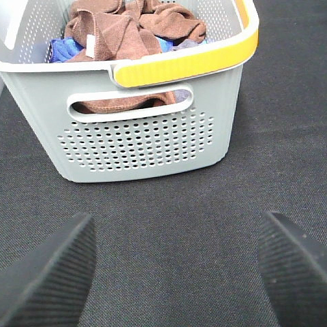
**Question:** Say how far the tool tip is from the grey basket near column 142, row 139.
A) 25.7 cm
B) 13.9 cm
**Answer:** A

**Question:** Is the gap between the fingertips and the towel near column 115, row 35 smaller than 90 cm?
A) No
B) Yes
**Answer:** B

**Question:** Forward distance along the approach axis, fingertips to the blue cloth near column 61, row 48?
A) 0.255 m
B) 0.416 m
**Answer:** B

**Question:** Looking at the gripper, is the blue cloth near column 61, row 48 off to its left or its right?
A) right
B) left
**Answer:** B

